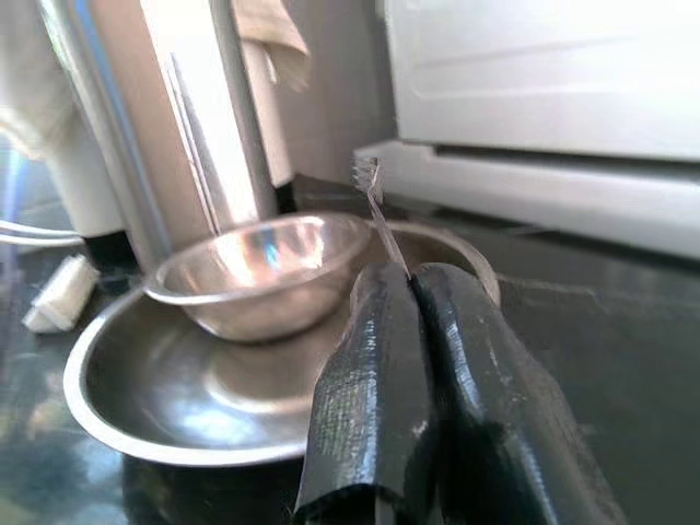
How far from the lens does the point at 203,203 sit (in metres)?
0.293

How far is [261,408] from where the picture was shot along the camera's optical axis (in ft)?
0.653

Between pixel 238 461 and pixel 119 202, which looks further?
pixel 119 202

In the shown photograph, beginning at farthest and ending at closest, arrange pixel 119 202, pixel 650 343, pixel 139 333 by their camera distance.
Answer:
1. pixel 119 202
2. pixel 139 333
3. pixel 650 343

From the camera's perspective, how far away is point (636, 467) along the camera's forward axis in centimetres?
14.6

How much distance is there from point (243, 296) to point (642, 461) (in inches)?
6.43

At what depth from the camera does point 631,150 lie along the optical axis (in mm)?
318

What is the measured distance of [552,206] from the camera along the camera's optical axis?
375 mm

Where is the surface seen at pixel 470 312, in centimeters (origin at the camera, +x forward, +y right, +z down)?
(7.1, 2.0, 1.0)

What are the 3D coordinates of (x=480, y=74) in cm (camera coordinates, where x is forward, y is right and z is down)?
(40.1, 12.2, -16.1)

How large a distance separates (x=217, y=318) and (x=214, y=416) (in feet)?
0.143

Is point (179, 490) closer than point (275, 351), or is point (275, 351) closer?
point (179, 490)

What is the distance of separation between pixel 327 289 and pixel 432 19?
1.089ft

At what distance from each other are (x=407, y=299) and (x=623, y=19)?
0.329 meters

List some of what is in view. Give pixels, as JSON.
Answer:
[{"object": "fork", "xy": [377, 213]}]

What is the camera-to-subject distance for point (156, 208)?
0.938 feet

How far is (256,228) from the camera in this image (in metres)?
0.290

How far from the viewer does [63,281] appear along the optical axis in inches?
12.12
